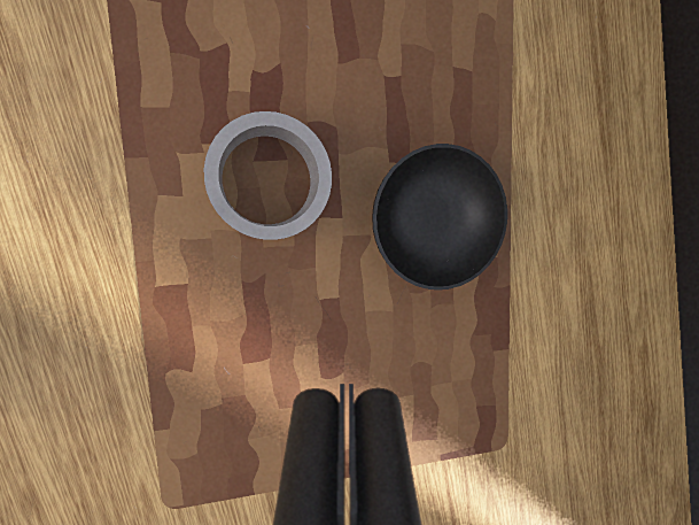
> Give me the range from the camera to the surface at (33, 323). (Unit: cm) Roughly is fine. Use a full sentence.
From the viewpoint of this photo, the surface at (33, 323) is 35 cm away.
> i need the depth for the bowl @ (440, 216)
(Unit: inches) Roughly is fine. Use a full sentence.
The z-distance from the camera to the bowl @ (440, 216) is 16 in.
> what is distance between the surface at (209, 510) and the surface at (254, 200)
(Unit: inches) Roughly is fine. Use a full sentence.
distance from the surface at (209, 510) to the surface at (254, 200) is roughly 11 in
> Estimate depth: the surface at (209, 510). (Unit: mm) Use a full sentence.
The distance between the lens and the surface at (209, 510) is 399 mm.
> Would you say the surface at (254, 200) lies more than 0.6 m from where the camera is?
No
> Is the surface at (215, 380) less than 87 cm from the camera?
Yes
